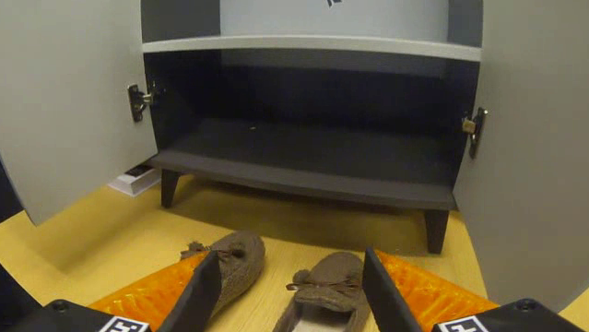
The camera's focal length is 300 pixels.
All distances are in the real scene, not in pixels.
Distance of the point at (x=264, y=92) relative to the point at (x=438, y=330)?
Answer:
0.600 m
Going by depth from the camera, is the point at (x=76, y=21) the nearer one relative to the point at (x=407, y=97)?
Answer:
yes
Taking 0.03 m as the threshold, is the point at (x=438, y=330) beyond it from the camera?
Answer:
yes
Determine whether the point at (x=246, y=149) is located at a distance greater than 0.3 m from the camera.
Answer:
yes
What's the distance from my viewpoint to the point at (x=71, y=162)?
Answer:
0.290 m
